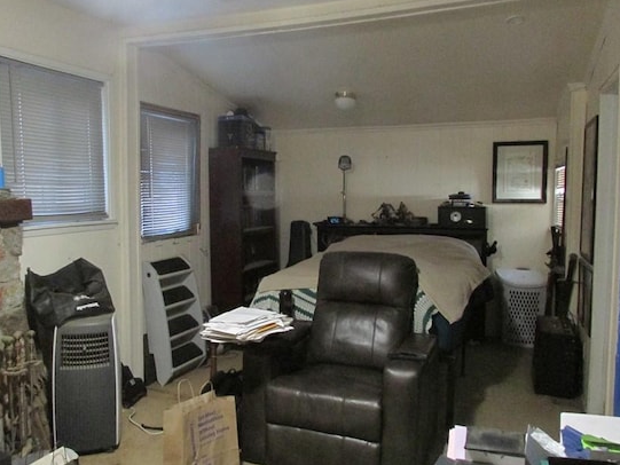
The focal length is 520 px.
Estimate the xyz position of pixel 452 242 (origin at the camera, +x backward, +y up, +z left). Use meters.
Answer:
(-4.30, -0.08, -1.17)

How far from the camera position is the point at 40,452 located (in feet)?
8.19

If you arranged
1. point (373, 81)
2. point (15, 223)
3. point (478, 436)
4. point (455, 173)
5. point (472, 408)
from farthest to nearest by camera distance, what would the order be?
point (455, 173)
point (373, 81)
point (472, 408)
point (15, 223)
point (478, 436)

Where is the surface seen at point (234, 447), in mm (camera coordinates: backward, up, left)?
(-2485, -1035, 365)

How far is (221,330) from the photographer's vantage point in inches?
90.5

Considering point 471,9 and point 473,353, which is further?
point 473,353

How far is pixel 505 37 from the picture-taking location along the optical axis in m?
3.44

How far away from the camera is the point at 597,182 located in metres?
2.96

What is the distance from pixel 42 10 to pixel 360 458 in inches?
115

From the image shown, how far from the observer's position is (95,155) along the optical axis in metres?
3.32

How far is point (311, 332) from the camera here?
9.78 ft

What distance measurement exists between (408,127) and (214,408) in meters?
3.72

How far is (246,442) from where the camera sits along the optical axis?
264cm

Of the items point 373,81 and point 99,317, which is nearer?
point 99,317

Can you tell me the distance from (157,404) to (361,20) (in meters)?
2.71

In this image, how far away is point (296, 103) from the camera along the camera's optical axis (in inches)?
192

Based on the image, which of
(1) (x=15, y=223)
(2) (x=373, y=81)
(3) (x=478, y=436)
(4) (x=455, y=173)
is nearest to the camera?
(3) (x=478, y=436)

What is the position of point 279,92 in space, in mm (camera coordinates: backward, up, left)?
(-4633, 1263, 280)

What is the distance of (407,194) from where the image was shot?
211 inches

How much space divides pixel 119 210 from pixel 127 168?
286 millimetres

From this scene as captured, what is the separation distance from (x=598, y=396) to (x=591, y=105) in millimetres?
1798

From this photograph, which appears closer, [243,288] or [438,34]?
[438,34]

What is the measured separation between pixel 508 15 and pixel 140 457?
3.29 m
